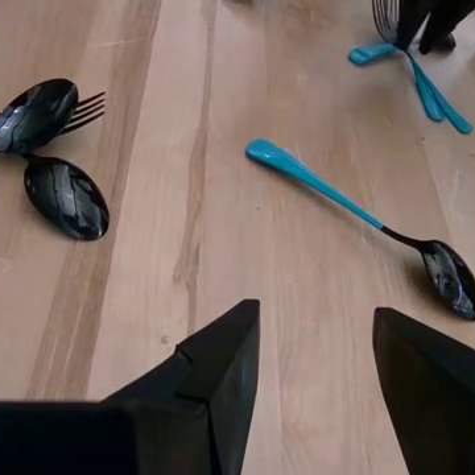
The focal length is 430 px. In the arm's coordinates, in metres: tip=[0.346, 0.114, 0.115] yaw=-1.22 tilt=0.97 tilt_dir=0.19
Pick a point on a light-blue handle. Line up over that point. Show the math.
Light-blue handle: pixel (264, 152)
Spot straight below the gripper: (241, 415)
Gap right in the picture ≈ 0.006 m
Gap up in the picture ≈ 0.169 m
Picture right, in the arm's axes = (cos(yaw), sin(yaw)) = (cos(-1.22), sin(-1.22)) = (0.344, -0.939)
Picture up, in the arm's axes = (-sin(yaw), cos(yaw)) = (0.939, 0.344)
Move = gap right × picture right + gap up × picture up = 0.006 × (0.344, -0.939) + 0.169 × (0.939, 0.344) = (0.161, 0.053) m
Goal = tip + move = (0.346, 0.114) + (0.161, 0.053) = (0.507, 0.167) m
Length of the move = √(0.161² + 0.053²) = 0.169 m
Lined up before moving (within 0.02 m)? 0.169 ≥ 0.02, so no
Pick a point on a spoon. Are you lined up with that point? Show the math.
Spoon: pixel (451, 276)
Spot straight below the gripper: (241, 415)
Gap right in the picture ≈ 0.134 m
Gap up in the picture ≈ 0.090 m
Picture right, in the arm's axes = (cos(yaw), sin(yaw)) = (cos(-1.22), sin(-1.22)) = (0.344, -0.939)
Picture up, in the arm's axes = (-sin(yaw), cos(yaw)) = (0.939, 0.344)
Move = gap right × picture right + gap up × picture up = 0.134 × (0.344, -0.939) + 0.090 × (0.939, 0.344) = (0.131, -0.095) m
Goal = tip + move = (0.346, 0.114) + (0.131, -0.095) = (0.477, 0.019) m
Length of the move = √(0.131² + (-0.095)²) = 0.162 m
Lined up (within 0.02 m)? 0.162 ≥ 0.02, so no
